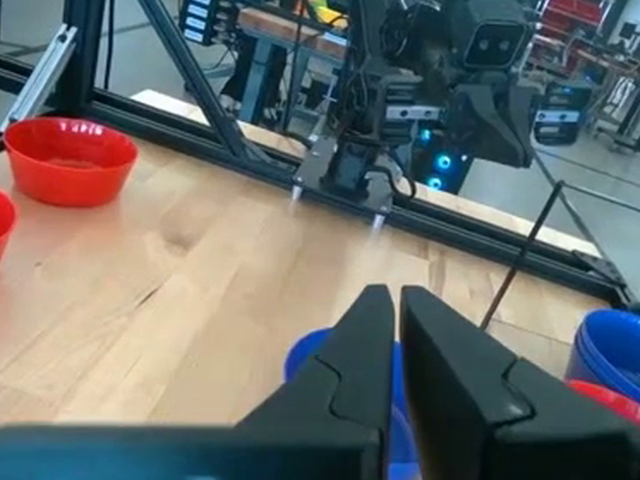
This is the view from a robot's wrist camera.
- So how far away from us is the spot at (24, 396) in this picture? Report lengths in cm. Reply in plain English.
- The spot at (24, 396) appears at a camera distance of 40.9 cm.
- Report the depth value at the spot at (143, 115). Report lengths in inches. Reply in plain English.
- Measured from the camera, the spot at (143, 115) is 35.1 in away.
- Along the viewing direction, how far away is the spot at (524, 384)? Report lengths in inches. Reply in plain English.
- In this image, the depth of the spot at (524, 384) is roughly 2.6 in.
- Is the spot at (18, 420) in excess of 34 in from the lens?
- No
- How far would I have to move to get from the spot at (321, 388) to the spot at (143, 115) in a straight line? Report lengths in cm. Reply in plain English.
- The spot at (321, 388) and the spot at (143, 115) sit about 89.7 cm from each other.
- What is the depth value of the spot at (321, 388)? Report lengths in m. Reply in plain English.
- Seen from the camera, the spot at (321, 388) lies at a depth of 0.065 m.
